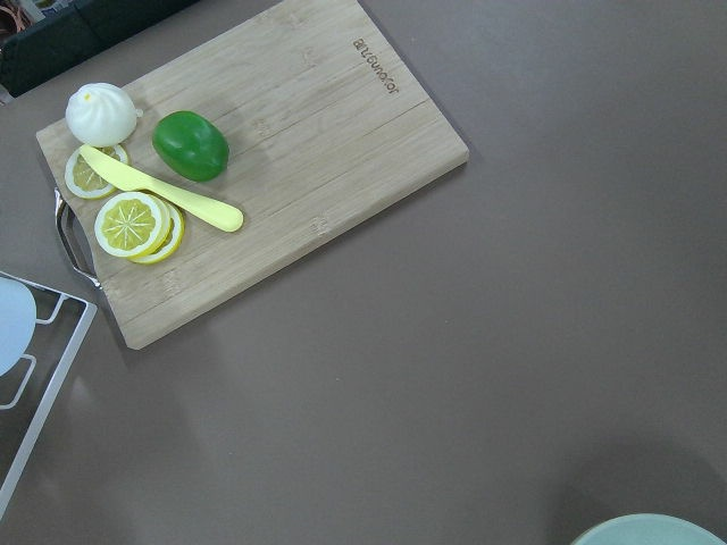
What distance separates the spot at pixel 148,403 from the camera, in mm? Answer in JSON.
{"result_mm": 428}
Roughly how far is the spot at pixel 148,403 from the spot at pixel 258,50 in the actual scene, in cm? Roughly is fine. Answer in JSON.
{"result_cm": 34}
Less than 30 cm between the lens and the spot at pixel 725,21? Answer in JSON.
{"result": false}
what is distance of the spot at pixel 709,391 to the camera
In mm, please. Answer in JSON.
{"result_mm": 396}
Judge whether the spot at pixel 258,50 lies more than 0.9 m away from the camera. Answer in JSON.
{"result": false}
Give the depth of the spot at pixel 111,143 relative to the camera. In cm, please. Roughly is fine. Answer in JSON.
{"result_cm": 47}
